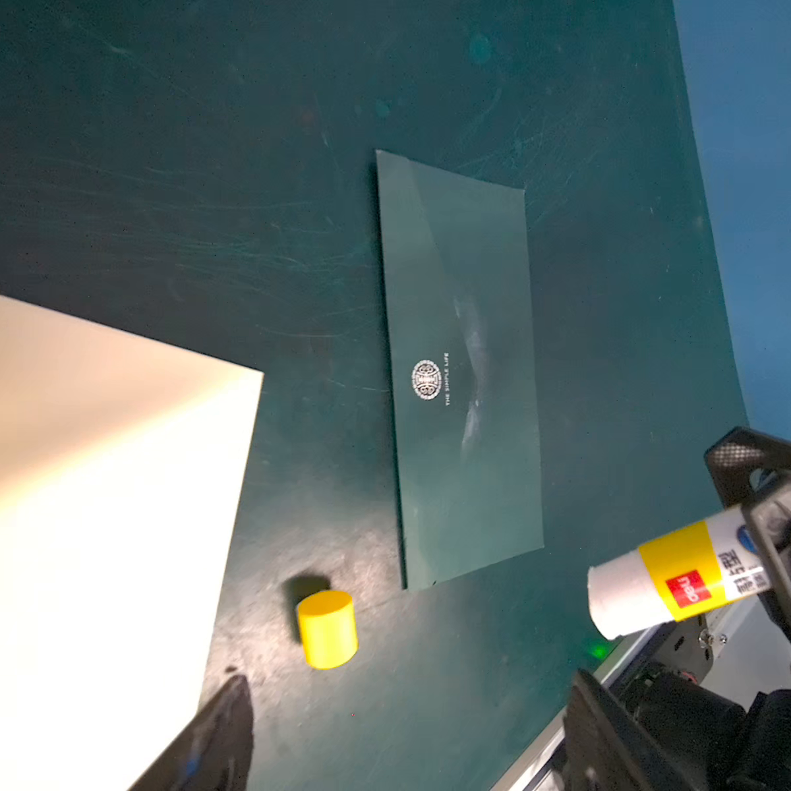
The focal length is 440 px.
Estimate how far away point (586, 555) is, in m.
0.328
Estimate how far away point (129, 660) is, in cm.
18.2
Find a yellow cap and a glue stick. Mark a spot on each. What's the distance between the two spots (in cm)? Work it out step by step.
Yellow cap: pixel (327, 616), depth ≈ 20.3 cm
Glue stick: pixel (697, 569), depth ≈ 15.0 cm
Difference across the image ≈ 14.0 cm
Depth difference = 20.3 - 15.0 = 5.3 cm
Distance = sqrt(difference across the image^2 + depth difference^2) = sqrt(14.0^2 + 5.3^2) = 15.0 cm
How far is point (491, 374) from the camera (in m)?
0.279
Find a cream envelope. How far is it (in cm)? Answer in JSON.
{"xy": [6, 572], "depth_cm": 16.1}
